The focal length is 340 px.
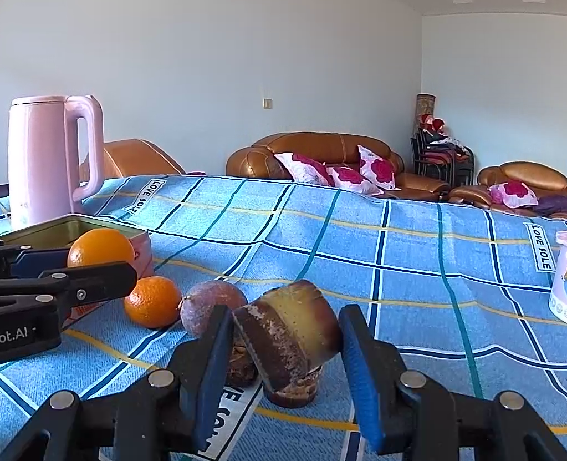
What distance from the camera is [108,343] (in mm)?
221

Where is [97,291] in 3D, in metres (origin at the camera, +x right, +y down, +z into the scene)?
(-0.086, 0.029, 0.139)

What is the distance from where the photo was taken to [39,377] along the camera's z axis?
0.17 m

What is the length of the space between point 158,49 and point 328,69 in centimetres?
174.5

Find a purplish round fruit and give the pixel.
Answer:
[207, 303]

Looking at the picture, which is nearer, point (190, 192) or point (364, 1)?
point (190, 192)

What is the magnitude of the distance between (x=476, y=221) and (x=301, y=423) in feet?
1.26

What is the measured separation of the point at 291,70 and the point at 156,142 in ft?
4.71

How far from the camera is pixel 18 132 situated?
403 mm

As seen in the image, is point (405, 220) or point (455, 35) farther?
point (455, 35)

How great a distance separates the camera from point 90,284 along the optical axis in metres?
0.14

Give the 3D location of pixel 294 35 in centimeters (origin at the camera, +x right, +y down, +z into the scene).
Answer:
(10.0, -183.9, 284.1)

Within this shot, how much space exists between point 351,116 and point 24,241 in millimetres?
3575

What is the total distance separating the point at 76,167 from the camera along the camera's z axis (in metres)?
0.48

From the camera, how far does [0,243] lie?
0.15 m

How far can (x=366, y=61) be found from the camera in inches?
136.32

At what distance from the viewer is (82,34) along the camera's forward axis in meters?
1.79

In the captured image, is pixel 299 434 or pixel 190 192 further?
pixel 190 192
